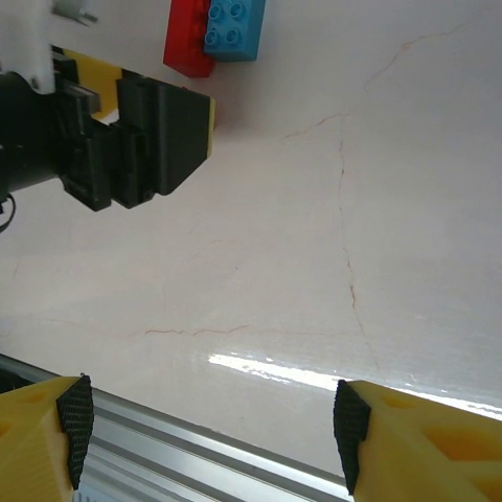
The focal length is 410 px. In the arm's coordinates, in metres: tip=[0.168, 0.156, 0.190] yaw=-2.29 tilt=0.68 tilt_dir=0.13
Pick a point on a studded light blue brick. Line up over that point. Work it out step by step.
Studded light blue brick: at (234, 20)
Going straight down, the gripper lands at: (369, 298)
Offset right in the image ~ -0.082 m
Offset up in the image ~ 0.177 m
Image right, in the arm's axes = (cos(yaw), sin(yaw)) = (cos(-2.29), sin(-2.29)) = (-0.659, -0.752)
Image up, in the arm's axes = (-sin(yaw), cos(yaw)) = (0.752, -0.659)
Move = offset right * image right + offset up * image up = -0.082 * (-0.659, -0.752) + 0.177 * (0.752, -0.659) = (0.187, -0.055) m
Goal = tip + move = (0.168, 0.156) + (0.187, -0.055) = (0.355, 0.101) m
Length of the move = sqrt(0.187**2 + (-0.055)**2) = 0.195 m
Lined up before the move (within 0.02 m)? 0.195 >= 0.02, so no
